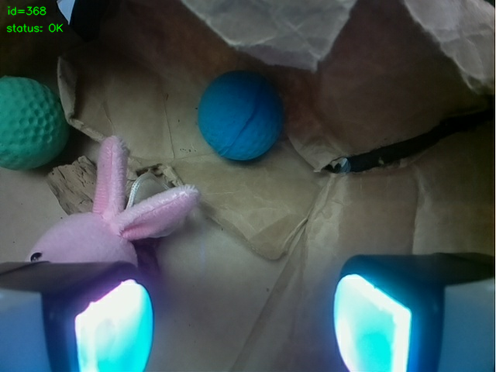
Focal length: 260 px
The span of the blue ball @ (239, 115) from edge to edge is 3.9cm.
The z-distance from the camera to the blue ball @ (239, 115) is 10.9cm.
